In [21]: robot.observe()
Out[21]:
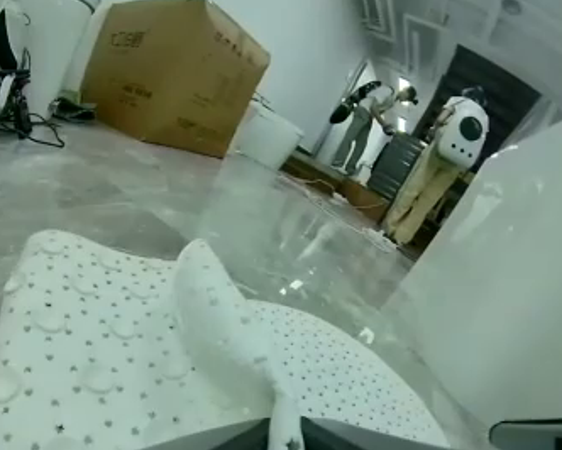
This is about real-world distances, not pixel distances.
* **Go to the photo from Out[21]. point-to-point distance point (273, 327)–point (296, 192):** 1.50 m
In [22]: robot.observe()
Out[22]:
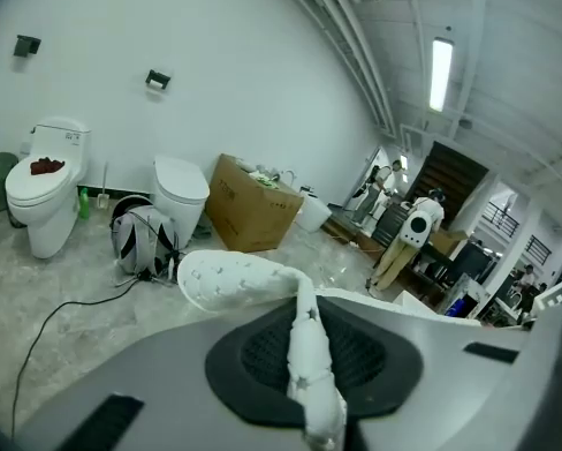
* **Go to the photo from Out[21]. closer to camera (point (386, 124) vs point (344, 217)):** Point (344, 217)
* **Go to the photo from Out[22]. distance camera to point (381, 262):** 2.07 m
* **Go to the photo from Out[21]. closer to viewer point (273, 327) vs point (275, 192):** Point (273, 327)
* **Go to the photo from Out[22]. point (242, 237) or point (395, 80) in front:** Point (242, 237)
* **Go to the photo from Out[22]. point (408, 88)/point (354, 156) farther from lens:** Point (354, 156)
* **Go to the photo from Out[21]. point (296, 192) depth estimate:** 1.72 m
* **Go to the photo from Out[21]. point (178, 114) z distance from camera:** 1.11 m
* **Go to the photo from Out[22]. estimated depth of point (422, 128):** 2.35 m
